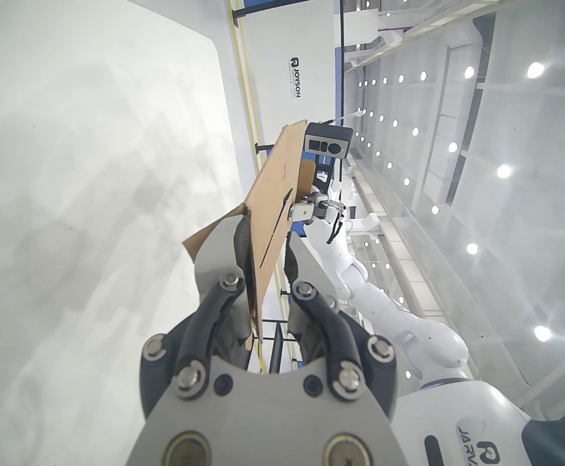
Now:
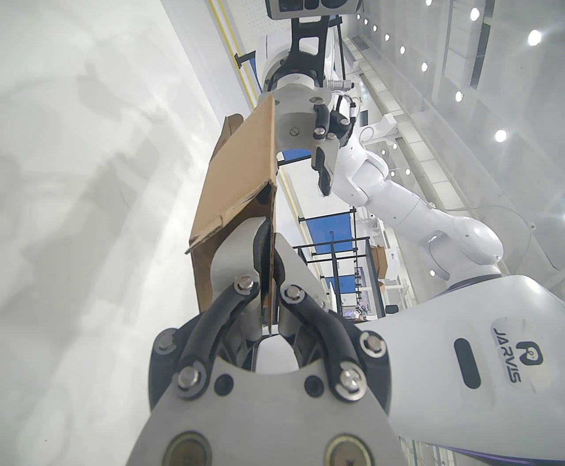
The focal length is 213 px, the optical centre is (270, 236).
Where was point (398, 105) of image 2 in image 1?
[382, 208]
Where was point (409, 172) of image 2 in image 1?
[388, 267]
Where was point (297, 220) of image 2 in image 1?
[279, 293]
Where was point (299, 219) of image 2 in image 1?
[281, 292]
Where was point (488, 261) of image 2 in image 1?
[452, 365]
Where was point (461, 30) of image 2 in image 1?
[441, 158]
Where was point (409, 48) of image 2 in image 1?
[395, 165]
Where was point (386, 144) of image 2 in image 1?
[370, 238]
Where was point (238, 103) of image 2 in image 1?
[249, 179]
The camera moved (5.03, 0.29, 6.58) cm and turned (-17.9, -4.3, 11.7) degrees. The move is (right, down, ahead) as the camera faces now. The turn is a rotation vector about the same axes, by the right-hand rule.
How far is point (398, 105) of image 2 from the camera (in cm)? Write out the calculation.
Same point in image 1: (382, 208)
Lens distortion: too large to triangulate
Depth by eye ≈ 537.4 cm
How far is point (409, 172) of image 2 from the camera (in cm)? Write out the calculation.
Same point in image 1: (388, 267)
Lens distortion: small
Corrected for the turn = (388, 267) rotated by (17.9, 4.3, -11.7) degrees = (410, 172)
Shift in x = 410 − 409 = 1 px, too small to triangulate
Depth by eye ≈ 532.6 cm
